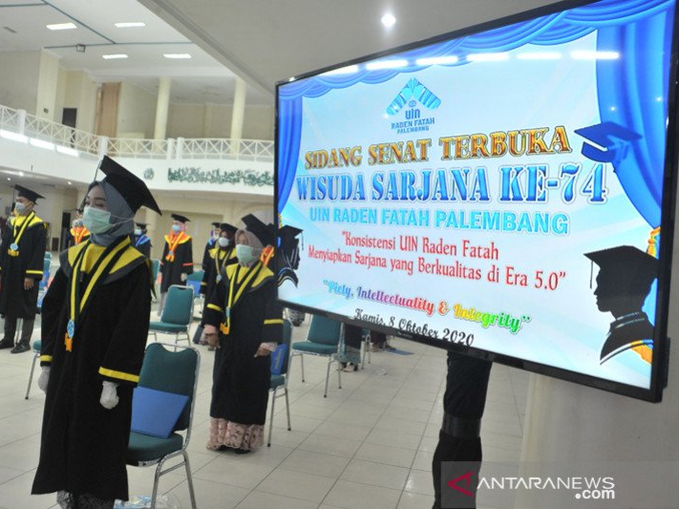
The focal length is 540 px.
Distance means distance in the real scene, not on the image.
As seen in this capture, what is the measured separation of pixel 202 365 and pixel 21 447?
3036mm

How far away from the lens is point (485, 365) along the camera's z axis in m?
2.06

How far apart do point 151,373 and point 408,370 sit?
4.97 m

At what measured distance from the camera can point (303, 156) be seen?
2.48 metres

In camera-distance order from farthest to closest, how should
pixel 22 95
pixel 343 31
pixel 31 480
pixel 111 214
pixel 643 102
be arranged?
pixel 22 95, pixel 343 31, pixel 31 480, pixel 111 214, pixel 643 102

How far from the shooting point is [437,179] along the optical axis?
1.92 metres

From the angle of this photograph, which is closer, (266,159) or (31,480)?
(31,480)

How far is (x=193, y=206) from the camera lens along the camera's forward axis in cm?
2345

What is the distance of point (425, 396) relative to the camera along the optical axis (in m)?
6.18

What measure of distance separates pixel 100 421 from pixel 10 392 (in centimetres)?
305

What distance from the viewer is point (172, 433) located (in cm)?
287

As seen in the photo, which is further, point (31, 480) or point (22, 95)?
point (22, 95)

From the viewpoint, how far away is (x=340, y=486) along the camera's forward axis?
11.9ft

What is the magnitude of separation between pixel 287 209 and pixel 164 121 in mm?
21516

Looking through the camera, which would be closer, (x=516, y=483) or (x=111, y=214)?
(x=516, y=483)

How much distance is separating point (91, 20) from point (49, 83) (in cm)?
515

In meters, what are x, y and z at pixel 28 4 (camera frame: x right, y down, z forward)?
(-9.54, -7.66, 16.40)

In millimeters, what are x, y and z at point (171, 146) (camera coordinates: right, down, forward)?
(-6467, -4150, 20731)

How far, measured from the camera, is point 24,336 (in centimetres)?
651

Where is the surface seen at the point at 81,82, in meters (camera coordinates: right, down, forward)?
(-11.00, -7.33, 22.90)

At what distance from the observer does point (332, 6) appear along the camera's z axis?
15.4 feet

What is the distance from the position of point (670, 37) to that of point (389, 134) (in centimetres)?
96

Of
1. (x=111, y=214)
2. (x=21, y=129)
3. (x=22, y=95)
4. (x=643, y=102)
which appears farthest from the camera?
(x=22, y=95)
